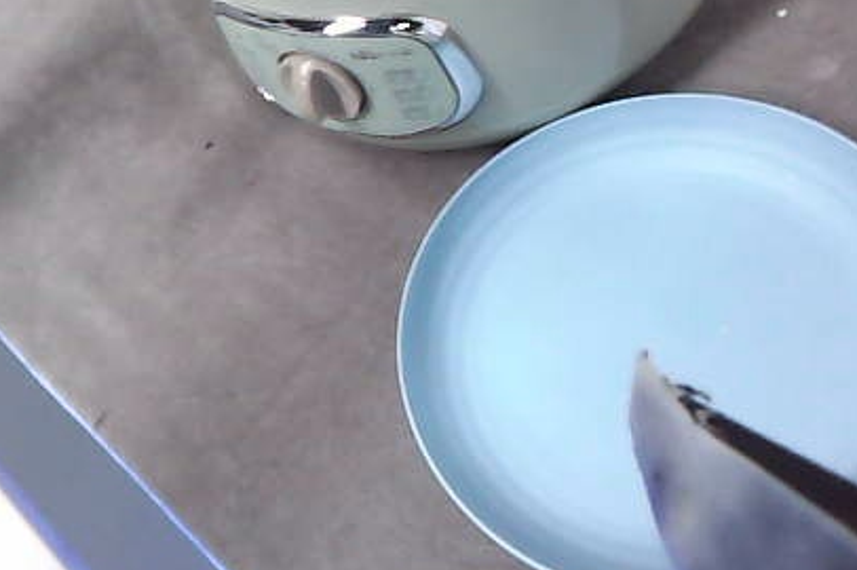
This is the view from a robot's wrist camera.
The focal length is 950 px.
Measured from the fingertips, the light-blue plate at [718, 235] is 29.9 cm away.
